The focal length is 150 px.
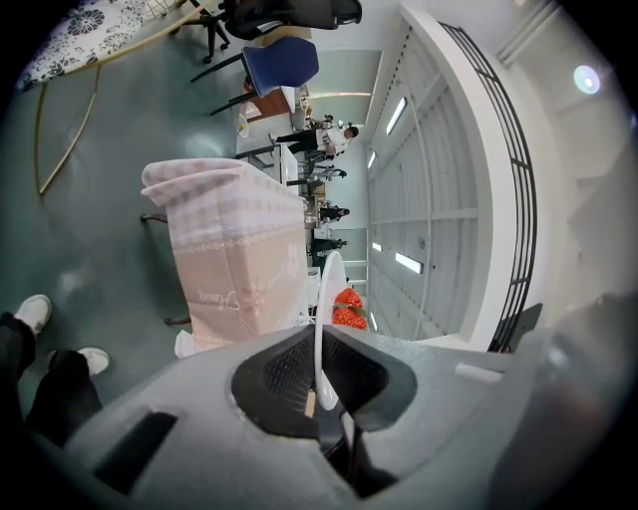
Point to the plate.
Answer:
[328, 289]

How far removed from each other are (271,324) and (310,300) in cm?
148.1

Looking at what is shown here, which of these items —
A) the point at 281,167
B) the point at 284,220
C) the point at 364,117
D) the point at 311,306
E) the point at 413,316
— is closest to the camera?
the point at 284,220

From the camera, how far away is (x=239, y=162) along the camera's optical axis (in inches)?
12.86

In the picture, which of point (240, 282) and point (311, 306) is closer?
point (240, 282)

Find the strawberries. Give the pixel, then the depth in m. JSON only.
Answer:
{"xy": [346, 307], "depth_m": 0.140}

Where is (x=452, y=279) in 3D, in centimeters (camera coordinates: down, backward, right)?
(42.5, -188.1, 207.2)

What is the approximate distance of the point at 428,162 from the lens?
6.774ft

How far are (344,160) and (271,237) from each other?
5381mm

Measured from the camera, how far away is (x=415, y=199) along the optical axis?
2823 millimetres

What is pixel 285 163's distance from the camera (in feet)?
3.767

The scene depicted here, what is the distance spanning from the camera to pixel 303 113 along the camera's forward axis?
3.050 meters

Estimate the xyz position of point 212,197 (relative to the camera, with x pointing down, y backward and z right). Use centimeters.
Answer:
(-14.4, -33.7, -28.0)

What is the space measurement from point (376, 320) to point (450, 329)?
309.7 centimetres

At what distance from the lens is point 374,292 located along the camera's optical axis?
5125mm

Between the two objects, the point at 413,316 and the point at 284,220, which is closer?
the point at 284,220

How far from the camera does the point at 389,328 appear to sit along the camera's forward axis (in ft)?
14.287

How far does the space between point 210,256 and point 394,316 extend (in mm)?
4910

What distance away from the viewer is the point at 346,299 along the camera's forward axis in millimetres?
144
